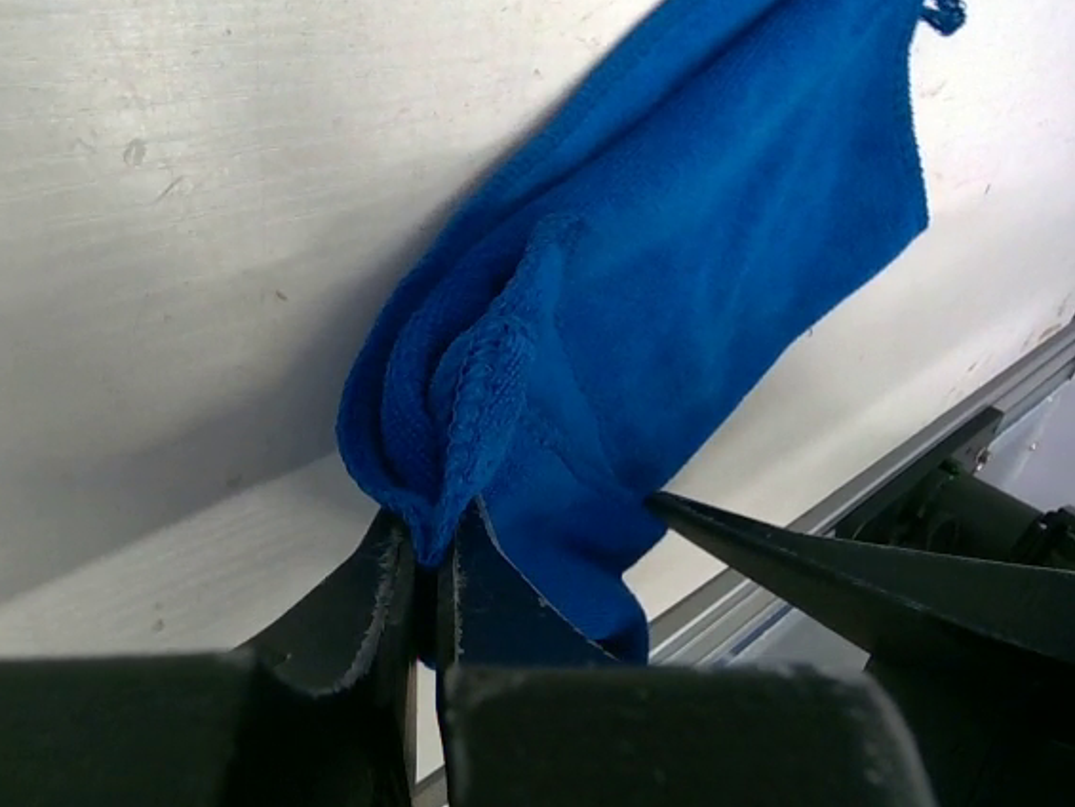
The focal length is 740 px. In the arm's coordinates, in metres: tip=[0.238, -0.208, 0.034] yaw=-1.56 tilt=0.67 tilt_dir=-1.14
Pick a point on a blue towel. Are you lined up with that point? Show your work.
Blue towel: pixel (699, 233)
Going straight down, the gripper lands at: (375, 428)
Gap right in the image ~ 0.092 m
Gap up in the image ~ 0.027 m
Image right, in the arm's axes = (cos(yaw), sin(yaw)) = (cos(-1.56), sin(-1.56)) = (0.011, -1.000)
Image up, in the arm's axes = (-sin(yaw), cos(yaw)) = (1.000, 0.011)
Move = gap right * image right + gap up * image up = 0.092 * (0.011, -1.000) + 0.027 * (1.000, 0.011) = (0.028, -0.092) m
Goal = tip + move = (0.238, -0.208) + (0.028, -0.092) = (0.266, -0.300) m
Distance to move = sqrt(0.028**2 + (-0.092)**2) = 0.096 m
Lined up (within 0.02 m)? 0.096 >= 0.02, so no
